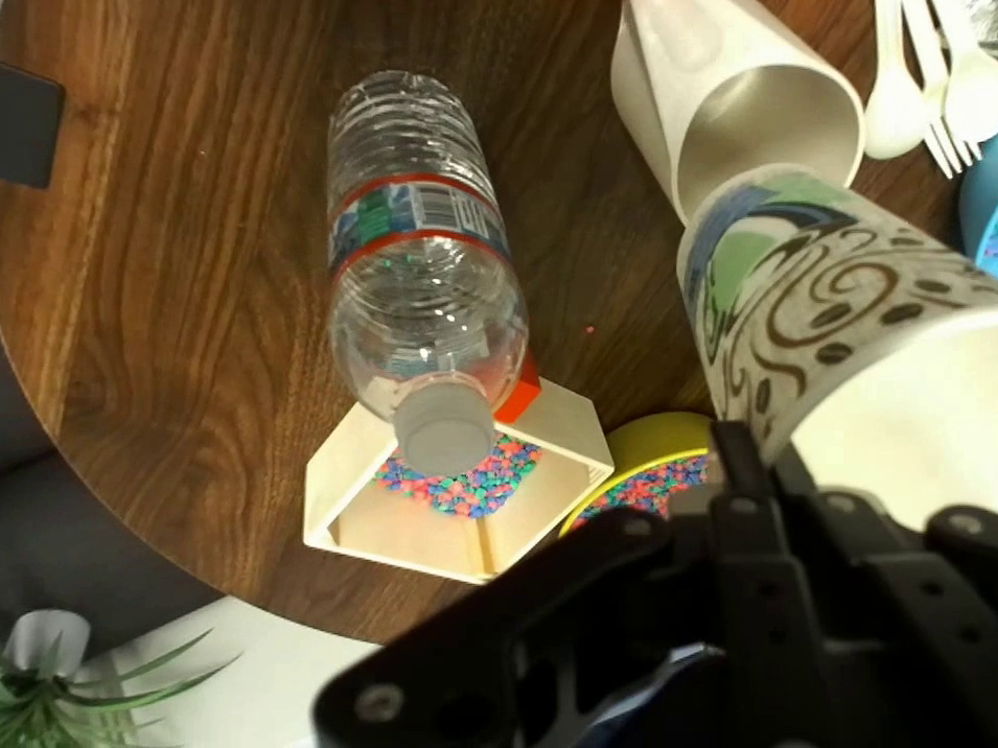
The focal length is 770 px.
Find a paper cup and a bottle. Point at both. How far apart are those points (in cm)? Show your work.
Paper cup: at (950, 394), depth ≈ 19.1 cm
Bottle: at (425, 326), depth ≈ 22.7 cm
Gap in the image plane ≈ 14.1 cm
Depth gap = 22.7 - 19.1 = 3.6 cm
Total distance = √(gap in the image plane² + depth gap²) = √(14.1² + 3.6²) = 14.6 cm
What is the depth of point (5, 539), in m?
1.099
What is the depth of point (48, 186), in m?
0.334
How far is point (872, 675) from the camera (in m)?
0.091
